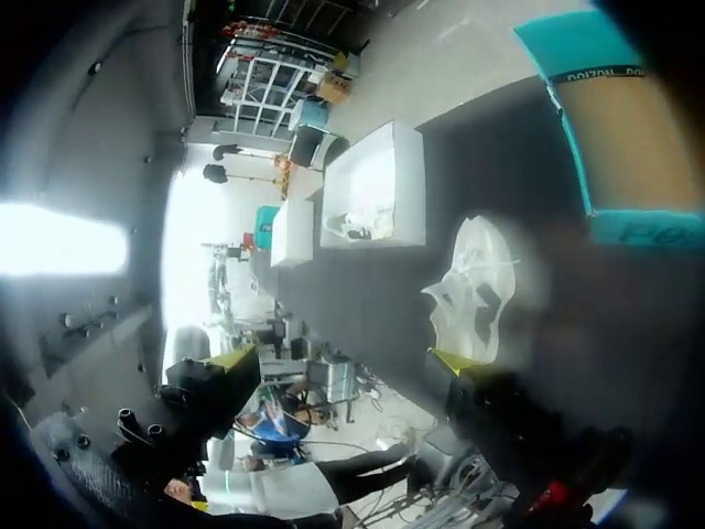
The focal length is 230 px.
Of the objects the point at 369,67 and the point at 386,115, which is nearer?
the point at 386,115

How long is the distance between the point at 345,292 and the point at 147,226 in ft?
15.094

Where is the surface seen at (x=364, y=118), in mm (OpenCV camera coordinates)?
(206, -1611, 2173)

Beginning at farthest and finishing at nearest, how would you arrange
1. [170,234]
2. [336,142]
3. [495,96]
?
[170,234] > [336,142] > [495,96]

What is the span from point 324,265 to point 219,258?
3.217 feet

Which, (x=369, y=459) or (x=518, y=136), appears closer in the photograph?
(x=518, y=136)

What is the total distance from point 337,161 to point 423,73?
1.589 meters

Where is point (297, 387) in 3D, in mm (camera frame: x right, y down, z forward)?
(-588, 1510, 2576)

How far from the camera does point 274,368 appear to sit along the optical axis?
6.813 feet

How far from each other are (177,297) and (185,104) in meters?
3.786

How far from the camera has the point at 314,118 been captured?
118.86 inches

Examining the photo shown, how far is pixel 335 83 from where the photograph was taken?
238.3 centimetres

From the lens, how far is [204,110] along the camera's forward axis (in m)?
3.521

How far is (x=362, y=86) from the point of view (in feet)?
7.257

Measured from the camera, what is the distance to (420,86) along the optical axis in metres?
1.420

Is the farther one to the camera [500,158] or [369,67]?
[369,67]

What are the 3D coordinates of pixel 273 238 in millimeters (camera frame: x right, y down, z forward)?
(-424, -162, 1329)

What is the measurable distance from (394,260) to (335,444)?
302.5 cm

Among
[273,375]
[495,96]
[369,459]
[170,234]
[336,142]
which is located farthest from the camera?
[170,234]

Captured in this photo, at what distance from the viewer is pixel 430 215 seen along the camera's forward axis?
0.489 meters

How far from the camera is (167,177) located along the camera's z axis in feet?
11.076

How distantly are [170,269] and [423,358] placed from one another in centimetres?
458.6

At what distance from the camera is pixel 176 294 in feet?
11.525
